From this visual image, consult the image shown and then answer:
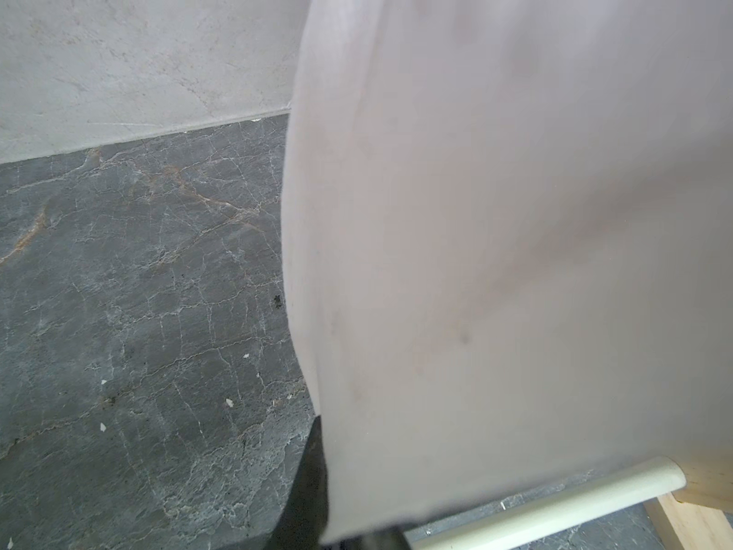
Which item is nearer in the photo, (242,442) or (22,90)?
(242,442)

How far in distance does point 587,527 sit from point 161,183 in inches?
13.86

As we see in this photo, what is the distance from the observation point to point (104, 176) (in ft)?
0.77

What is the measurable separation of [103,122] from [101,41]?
0.210ft

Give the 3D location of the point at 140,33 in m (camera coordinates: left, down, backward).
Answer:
(0.172, -0.172, -0.212)

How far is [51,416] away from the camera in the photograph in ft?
0.55

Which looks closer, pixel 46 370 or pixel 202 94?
pixel 46 370

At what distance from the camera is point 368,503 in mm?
67

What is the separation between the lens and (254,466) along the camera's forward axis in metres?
0.17

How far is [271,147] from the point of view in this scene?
26.3 centimetres

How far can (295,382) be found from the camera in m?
0.19

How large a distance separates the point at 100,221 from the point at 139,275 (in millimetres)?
60

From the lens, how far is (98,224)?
21.8 centimetres

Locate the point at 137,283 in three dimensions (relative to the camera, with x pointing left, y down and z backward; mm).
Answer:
(163, 5, -204)

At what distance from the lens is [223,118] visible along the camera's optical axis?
27.2 cm

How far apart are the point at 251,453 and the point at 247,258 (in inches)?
4.66
